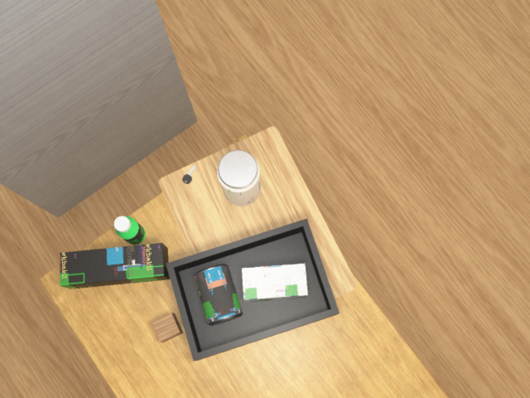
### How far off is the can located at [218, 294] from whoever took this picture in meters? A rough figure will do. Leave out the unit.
1.2

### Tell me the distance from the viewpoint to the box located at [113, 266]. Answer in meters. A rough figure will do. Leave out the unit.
1.3

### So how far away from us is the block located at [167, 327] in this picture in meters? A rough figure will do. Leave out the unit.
1.3

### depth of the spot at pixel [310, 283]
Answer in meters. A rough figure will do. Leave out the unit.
1.3

